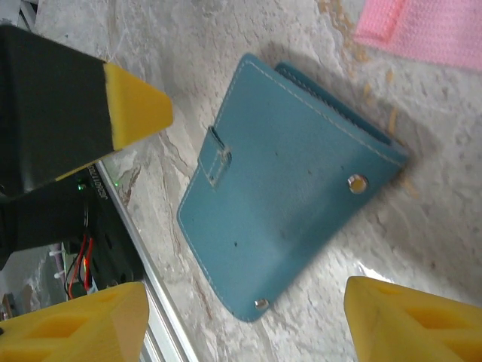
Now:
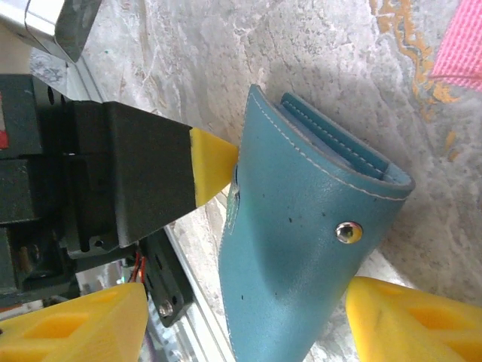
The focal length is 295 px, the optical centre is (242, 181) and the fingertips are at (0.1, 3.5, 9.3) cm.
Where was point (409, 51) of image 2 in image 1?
[339, 27]
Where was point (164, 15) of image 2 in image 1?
[135, 1]
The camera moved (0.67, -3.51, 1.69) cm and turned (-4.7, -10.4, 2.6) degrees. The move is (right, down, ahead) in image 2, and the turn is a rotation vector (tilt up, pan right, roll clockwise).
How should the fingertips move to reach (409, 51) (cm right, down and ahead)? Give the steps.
Match in image 1: (339, 27)
Lens distortion: small
Without the rotation = (339, 27) rotated by (4.7, 10.4, -2.6) degrees = (401, -26)
Parallax in y = -26 - 51 = -77 px
Pixels from centre = -26 - 181 = -207 px
Depth = (focal length · move down - pixels from centre · move ahead) / parallax = (295 · (-3.51) - (-207) · 1.69) / (-77) = (-1035.45 - (-349.83)) / (-77) = -685.62 / (-77) = 8.9 cm
Right of the camera = (x - centre x) · depth / focal length = (409 - 242) · 8.9 / 295 = 5.0 cm
Down from the camera = (y - centre y) · depth / focal length = (51 - 181) · 8.9 / 295 = -3.9 cm
Offset = (right, down, depth) - fingertips = (5.0, -3.9, 8.9) - (0.1, 3.5, 9.3) = (4.9, -7.4, -0.4) cm
Between the fingers? no
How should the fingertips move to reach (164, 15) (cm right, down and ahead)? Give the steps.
Match in image 1: (135, 1)
Lens distortion: small
Without the rotation = (135, 1) rotated by (4.7, 10.4, -2.6) degrees = (180, -20)
Parallax in y = -20 - 15 = -35 px
Pixels from centre = -20 - 181 = -201 px
Depth = (focal length · move down - pixels from centre · move ahead) / parallax = (295 · (-3.51) - (-201) · 1.69) / (-35) = (-1035.45 - (-339.69)) / (-35) = -695.76 / (-35) = 19.9 cm
Right of the camera = (x - centre x) · depth / focal length = (164 - 242) · 19.9 / 295 = -5.3 cm
Down from the camera = (y - centre y) · depth / focal length = (15 - 181) · 19.9 / 295 = -11.2 cm
Offset = (right, down, depth) - fingertips = (-5.3, -11.2, 19.9) - (0.1, 3.5, 9.3) = (-5.4, -14.7, 10.6) cm
Between the fingers? no
